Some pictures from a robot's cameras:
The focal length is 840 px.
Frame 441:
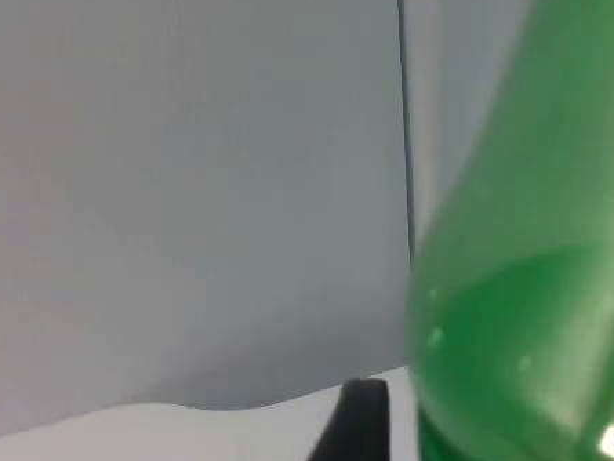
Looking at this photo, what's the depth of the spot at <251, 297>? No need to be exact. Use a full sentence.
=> The camera's distance to the spot at <251, 297> comes out to 14 inches.
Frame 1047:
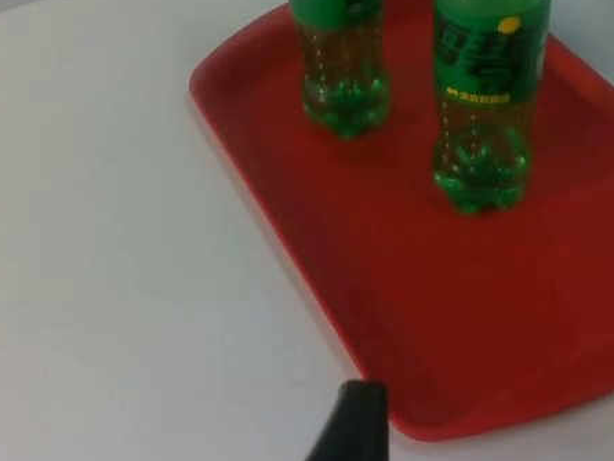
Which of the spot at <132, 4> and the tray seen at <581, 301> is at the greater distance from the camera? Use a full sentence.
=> Seen from the camera, of the spot at <132, 4> and the tray seen at <581, 301> the further one is the spot at <132, 4>.
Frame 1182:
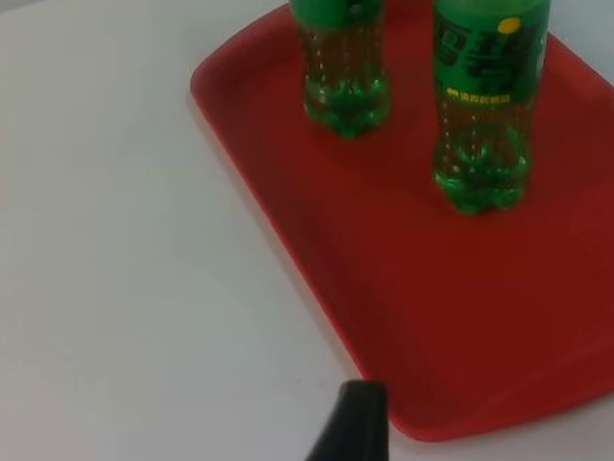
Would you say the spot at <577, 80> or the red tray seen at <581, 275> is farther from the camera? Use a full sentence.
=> In this photo, of the spot at <577, 80> and the red tray seen at <581, 275>, the more distant one is the spot at <577, 80>.
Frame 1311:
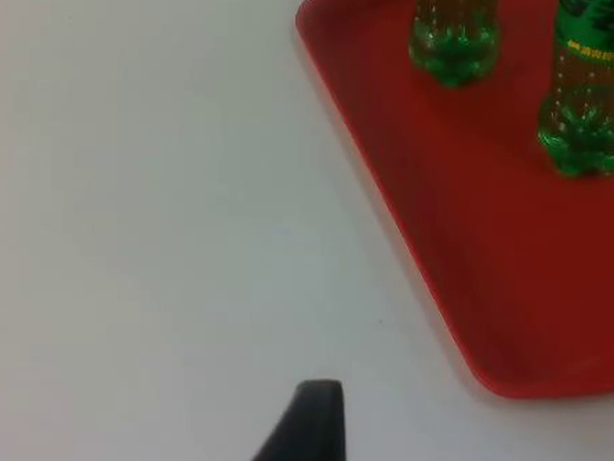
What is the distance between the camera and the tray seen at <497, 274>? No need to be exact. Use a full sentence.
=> The tray seen at <497, 274> has a depth from the camera of 18 inches.
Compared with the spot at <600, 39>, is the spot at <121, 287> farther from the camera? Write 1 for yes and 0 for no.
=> 1
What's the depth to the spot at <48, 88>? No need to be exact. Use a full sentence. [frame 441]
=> The distance between the lens and the spot at <48, 88> is 11 inches.
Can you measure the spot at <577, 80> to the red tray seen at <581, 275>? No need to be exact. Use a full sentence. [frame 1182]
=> In the real scene, the spot at <577, 80> and the red tray seen at <581, 275> are separated by 7 inches, point to point.
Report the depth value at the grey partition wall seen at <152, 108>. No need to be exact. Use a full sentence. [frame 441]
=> The camera sees the grey partition wall seen at <152, 108> at a depth of 12 inches.
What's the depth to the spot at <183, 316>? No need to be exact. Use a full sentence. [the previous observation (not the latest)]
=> The camera sees the spot at <183, 316> at a depth of 20 inches.
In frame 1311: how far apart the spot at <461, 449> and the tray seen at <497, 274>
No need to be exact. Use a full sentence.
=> The distance from the spot at <461, 449> to the tray seen at <497, 274> is 4 inches.
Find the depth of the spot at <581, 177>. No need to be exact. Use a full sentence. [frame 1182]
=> The camera depth at the spot at <581, 177> is 21 inches.
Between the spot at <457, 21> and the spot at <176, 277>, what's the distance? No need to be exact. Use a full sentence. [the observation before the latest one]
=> From the spot at <457, 21> to the spot at <176, 277> it is 9 inches.
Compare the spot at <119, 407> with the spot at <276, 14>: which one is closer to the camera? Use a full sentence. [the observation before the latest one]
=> In the comparison between the spot at <119, 407> and the spot at <276, 14>, the closer to the camera is the spot at <119, 407>.
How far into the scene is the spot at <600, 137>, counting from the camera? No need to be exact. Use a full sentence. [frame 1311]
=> The spot at <600, 137> is at a depth of 19 inches.
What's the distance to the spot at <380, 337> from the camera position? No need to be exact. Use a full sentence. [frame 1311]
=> The range from the camera to the spot at <380, 337> is 18 inches.
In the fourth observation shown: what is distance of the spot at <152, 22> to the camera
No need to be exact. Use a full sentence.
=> Along the camera's viewing axis, the spot at <152, 22> is 25 inches out.
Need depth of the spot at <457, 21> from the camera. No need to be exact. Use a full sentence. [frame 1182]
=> The camera depth at the spot at <457, 21> is 16 inches.
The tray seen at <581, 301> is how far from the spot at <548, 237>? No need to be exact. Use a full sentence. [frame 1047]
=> The actual distance between the spot at <548, 237> and the tray seen at <581, 301> is close to 2 inches.
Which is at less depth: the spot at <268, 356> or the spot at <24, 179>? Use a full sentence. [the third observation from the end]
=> Of the spot at <24, 179> and the spot at <268, 356>, the one nearer the lens is the spot at <268, 356>.
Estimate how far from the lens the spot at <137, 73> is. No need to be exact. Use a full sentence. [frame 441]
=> Measured from the camera, the spot at <137, 73> is 12 inches away.
